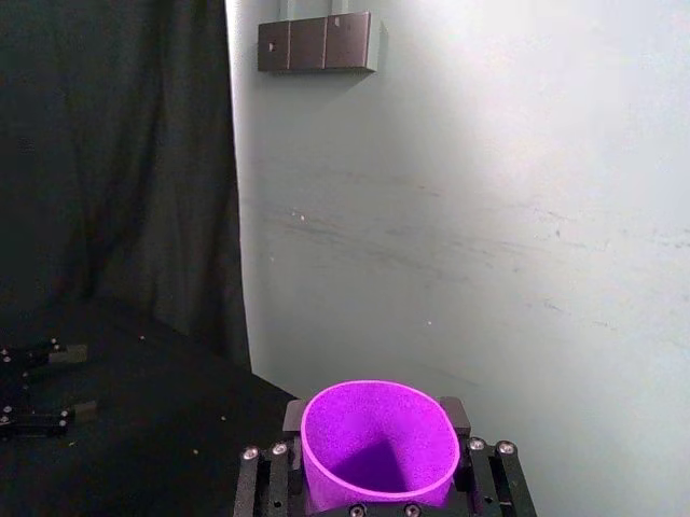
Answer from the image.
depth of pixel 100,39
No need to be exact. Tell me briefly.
Looks like 762 millimeters.
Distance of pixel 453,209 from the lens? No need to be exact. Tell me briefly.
About 723 millimeters from the camera.
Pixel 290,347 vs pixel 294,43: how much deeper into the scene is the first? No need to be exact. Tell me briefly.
Around 221 millimeters deeper.
